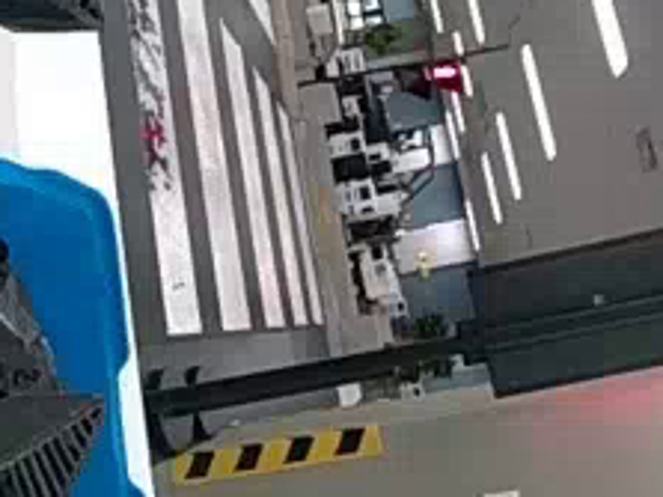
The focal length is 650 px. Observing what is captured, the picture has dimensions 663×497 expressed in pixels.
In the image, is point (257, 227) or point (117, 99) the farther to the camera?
point (257, 227)

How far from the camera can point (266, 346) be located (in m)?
4.202

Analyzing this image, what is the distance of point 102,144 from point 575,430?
81.59 inches

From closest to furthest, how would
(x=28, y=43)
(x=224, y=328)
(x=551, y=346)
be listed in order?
1. (x=28, y=43)
2. (x=551, y=346)
3. (x=224, y=328)

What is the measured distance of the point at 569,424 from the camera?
2265 mm

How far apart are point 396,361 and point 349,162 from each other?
6526mm

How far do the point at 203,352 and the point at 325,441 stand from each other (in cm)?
91.5

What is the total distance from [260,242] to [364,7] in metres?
4.521

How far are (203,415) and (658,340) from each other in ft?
6.269

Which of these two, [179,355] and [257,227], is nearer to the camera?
[179,355]

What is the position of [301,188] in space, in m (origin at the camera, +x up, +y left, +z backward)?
(0.636, 0.311, -6.829)

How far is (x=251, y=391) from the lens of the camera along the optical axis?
1.690 meters

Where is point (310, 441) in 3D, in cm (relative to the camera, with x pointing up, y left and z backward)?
(-70.1, 7.4, -239.8)

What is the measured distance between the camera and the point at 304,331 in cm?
558.4

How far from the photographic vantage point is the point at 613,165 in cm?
492.9

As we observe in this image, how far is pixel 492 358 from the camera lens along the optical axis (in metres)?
1.642

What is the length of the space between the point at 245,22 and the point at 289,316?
8.275 ft

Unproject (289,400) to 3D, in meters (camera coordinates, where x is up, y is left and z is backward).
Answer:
(-1.046, 0.286, -4.552)

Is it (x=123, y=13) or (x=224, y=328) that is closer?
(x=123, y=13)

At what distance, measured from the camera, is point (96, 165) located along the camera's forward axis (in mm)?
622

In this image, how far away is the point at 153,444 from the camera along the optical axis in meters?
2.379

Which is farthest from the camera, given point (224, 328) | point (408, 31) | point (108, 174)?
point (408, 31)

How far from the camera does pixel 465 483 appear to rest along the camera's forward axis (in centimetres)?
229.6
